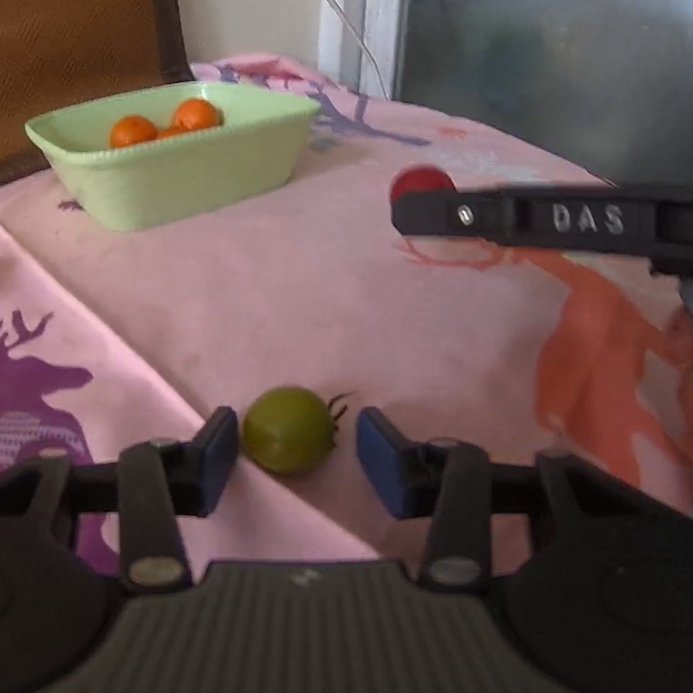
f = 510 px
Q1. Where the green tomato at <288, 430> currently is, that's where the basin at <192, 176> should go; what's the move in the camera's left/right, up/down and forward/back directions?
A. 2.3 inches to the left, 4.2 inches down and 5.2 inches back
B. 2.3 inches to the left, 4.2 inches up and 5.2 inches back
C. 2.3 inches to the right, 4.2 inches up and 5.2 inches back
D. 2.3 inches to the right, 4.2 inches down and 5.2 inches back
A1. D

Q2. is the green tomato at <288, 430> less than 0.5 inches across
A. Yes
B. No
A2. B

